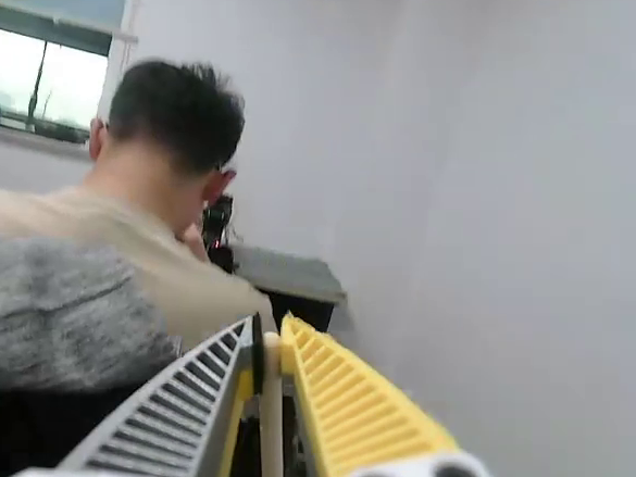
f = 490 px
range to the spot at column 464, row 285: 1.47 metres.
range to the spot at column 497, row 317: 1.30 metres.
range to the spot at column 489, row 384: 1.28 metres.
range to the spot at column 379, row 364: 1.86 metres.
range to the spot at column 435, row 51: 1.86 metres.
